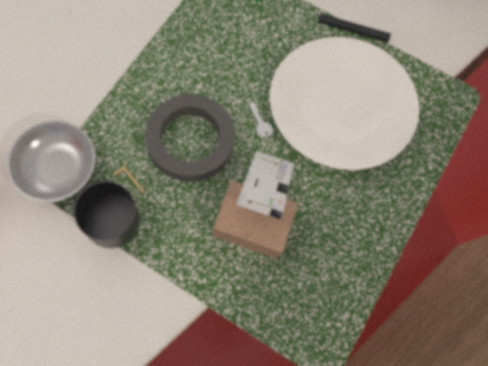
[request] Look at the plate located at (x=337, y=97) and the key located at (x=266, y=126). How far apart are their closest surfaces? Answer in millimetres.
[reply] 14
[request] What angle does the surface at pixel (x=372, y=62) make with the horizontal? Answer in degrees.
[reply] 17
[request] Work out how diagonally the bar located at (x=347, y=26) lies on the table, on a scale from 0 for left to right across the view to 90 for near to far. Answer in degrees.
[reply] 17
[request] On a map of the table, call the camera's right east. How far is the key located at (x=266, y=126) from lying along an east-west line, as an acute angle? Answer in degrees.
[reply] 67
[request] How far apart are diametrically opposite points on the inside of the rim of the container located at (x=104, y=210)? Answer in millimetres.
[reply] 68
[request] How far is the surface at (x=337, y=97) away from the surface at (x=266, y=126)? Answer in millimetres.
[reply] 108
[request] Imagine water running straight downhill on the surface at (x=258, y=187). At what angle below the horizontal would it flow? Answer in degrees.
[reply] 37
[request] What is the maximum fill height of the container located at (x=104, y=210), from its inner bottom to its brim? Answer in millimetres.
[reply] 44
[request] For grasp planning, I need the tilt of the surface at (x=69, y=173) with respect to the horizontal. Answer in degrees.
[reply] 1
